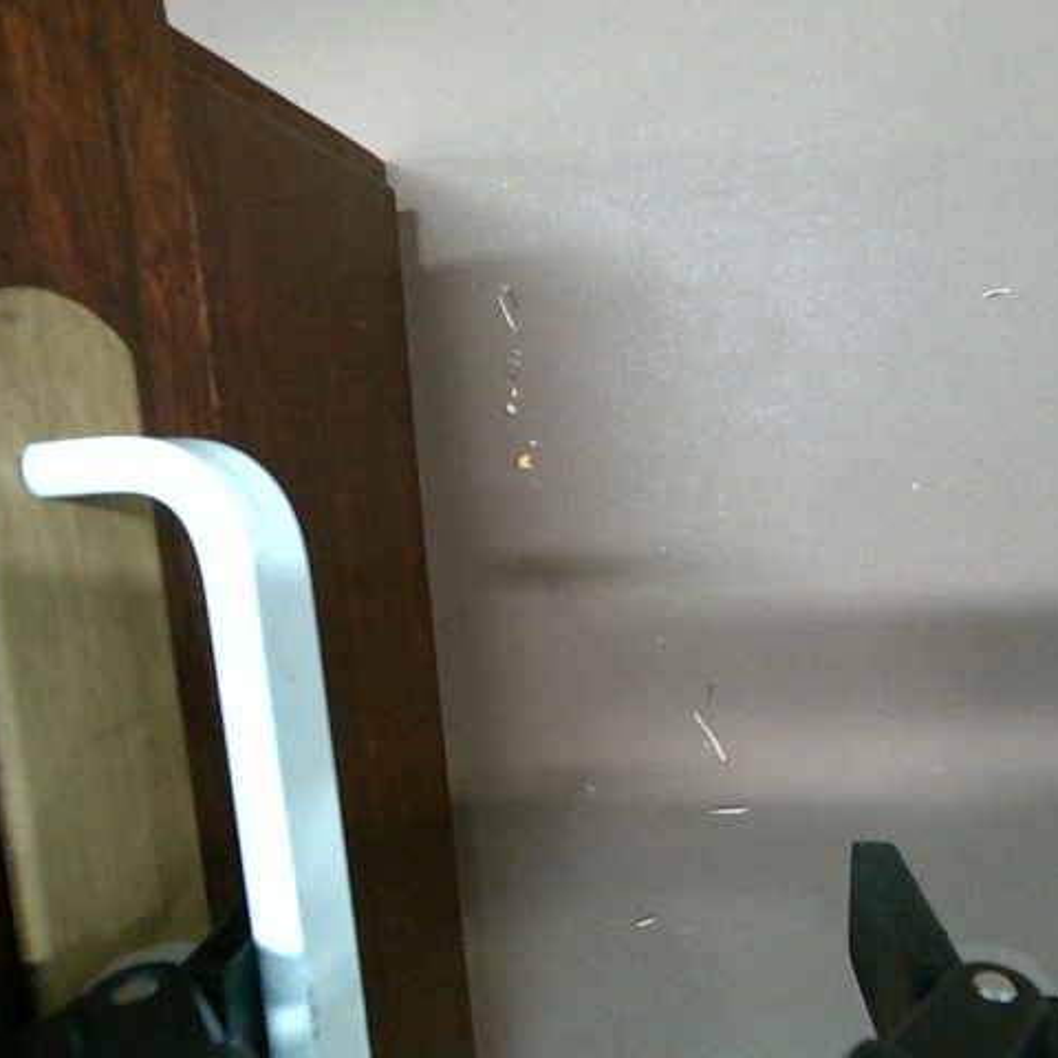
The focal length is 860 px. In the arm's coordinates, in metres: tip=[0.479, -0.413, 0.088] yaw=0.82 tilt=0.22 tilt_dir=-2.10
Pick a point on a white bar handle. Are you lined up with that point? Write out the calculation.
White bar handle: pixel (223, 497)
Going straight down, the gripper lands at: (690, 699)
Error right in the image ≈ -0.033 m
Error up in the image ≈ 0.075 m
Image right, in the arm's axes = (cos(yaw), sin(yaw)) = (cos(0.82), sin(0.82)) = (0.682, 0.731)
Image up, in the arm's axes = (-sin(yaw), cos(yaw)) = (-0.731, 0.682)
Move = error right * image right + error up * image up = -0.033 * (0.682, 0.731) + 0.075 * (-0.731, 0.682) = (-0.077, 0.027) m
Target = tip + move = (0.479, -0.413) + (-0.077, 0.027) = (0.402, -0.386) m
Distance to move = sqrt((-0.077)^2 + 0.027^2) = 0.082 m
Lined up (within 0.02 m)? 0.082 >= 0.02, so no
